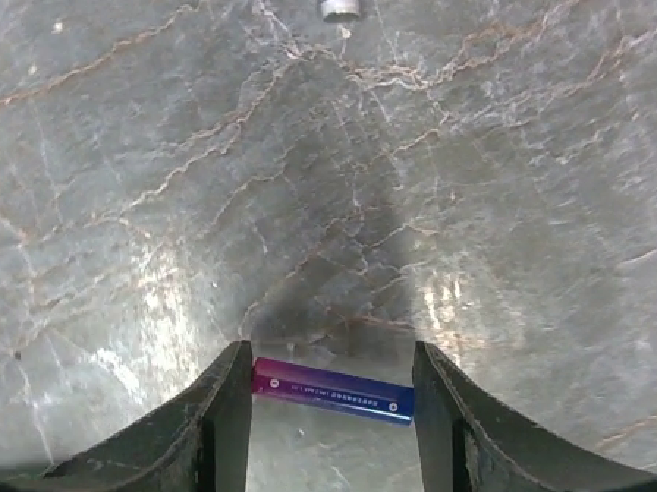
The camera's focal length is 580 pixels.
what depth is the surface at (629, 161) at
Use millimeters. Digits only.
155
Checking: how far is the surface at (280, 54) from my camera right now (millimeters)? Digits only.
152
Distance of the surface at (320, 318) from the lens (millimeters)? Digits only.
158
